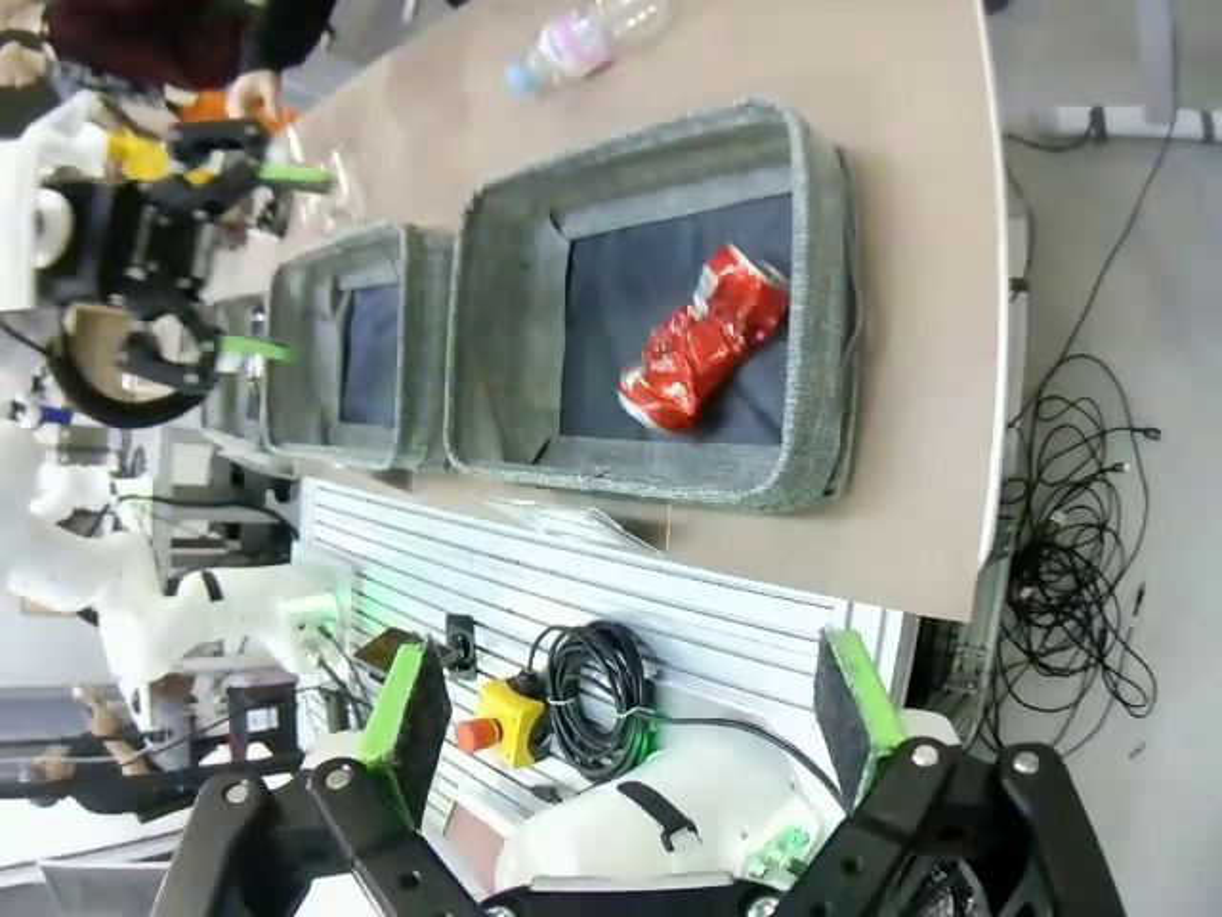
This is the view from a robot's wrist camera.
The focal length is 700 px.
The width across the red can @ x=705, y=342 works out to 5 cm.
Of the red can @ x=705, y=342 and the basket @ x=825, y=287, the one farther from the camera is the red can.
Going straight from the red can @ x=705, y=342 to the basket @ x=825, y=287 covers 9 cm.
